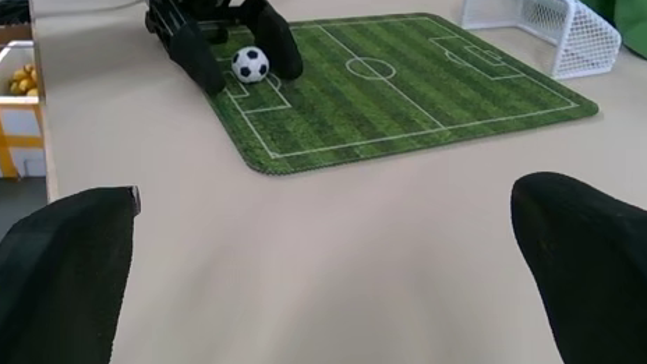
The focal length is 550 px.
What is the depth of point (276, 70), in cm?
35.9
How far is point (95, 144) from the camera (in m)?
0.280
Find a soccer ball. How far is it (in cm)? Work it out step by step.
Position in the image: (250, 63)
Edges: (232, 64), (268, 64)
Apparent size = 268 − 232 = 36 px
True size ≈ 2.2 cm
Distance = focal length × true size / apparent size = 550 × 2.2 / 36 = 33.6 cm
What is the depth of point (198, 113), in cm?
31.3
